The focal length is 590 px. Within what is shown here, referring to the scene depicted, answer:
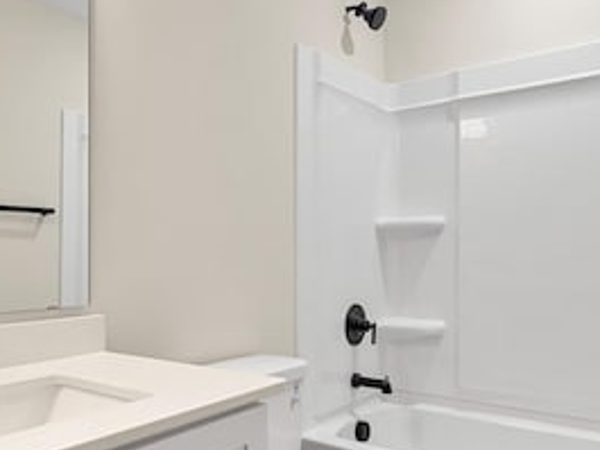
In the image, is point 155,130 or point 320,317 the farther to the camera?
point 320,317

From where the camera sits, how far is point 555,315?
2419 millimetres

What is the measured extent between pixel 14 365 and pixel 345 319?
4.86 feet

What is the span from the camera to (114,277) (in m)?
1.49

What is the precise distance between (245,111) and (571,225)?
4.40ft

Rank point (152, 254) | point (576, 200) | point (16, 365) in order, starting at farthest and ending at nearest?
point (576, 200)
point (152, 254)
point (16, 365)

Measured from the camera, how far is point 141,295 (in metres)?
1.56

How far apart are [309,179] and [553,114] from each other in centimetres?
101

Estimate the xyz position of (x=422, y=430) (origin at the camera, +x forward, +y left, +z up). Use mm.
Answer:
(2539, -499, -885)

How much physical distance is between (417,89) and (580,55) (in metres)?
0.64

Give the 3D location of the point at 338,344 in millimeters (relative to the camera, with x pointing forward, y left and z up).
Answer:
(2388, -137, -492)

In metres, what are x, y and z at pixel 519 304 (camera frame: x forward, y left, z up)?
(2.49, -0.86, -0.33)

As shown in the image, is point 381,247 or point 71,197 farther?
point 381,247

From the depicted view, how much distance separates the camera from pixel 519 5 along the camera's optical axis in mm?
2578

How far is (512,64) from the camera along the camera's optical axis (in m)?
2.55

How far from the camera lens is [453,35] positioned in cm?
272

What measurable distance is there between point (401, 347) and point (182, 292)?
136cm

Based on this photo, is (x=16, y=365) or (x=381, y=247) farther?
(x=381, y=247)

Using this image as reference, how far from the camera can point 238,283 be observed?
192cm

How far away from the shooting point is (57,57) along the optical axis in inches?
54.2

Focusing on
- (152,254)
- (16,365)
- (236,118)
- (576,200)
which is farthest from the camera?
(576,200)

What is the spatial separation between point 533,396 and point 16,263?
6.67 ft

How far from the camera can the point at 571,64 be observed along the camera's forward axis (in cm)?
243
